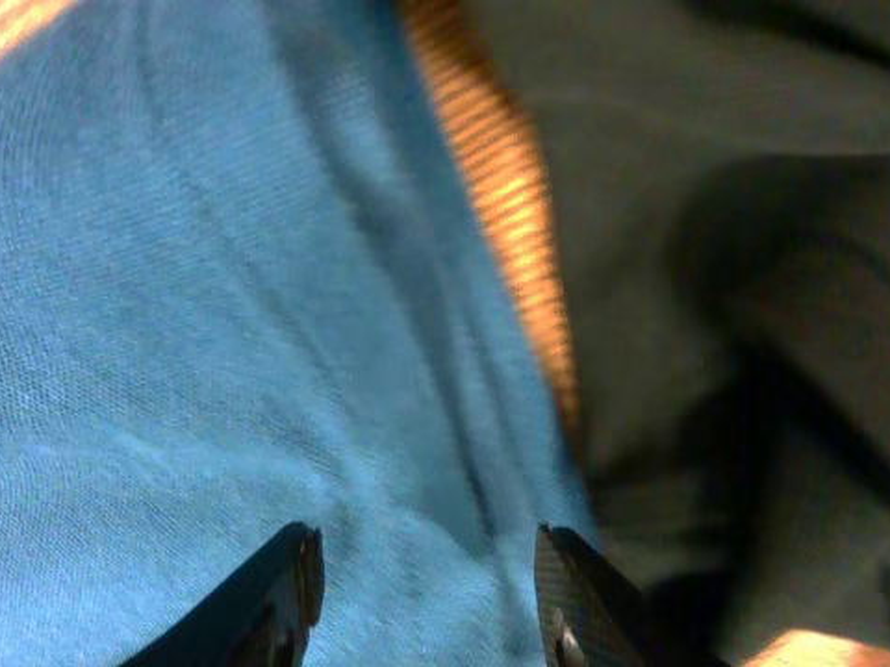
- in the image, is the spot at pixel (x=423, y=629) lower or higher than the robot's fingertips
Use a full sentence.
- The spot at pixel (x=423, y=629) is lower in the image.
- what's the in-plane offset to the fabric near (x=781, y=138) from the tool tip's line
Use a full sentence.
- Getting the TCP in line with the fabric near (x=781, y=138) takes 48 mm to the right and 61 mm up.
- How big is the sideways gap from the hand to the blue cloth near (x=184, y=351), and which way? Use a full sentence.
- In the left-right direction, the blue cloth is displaced from the claw by 46 mm to the left.
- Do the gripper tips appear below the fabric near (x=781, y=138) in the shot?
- Yes.
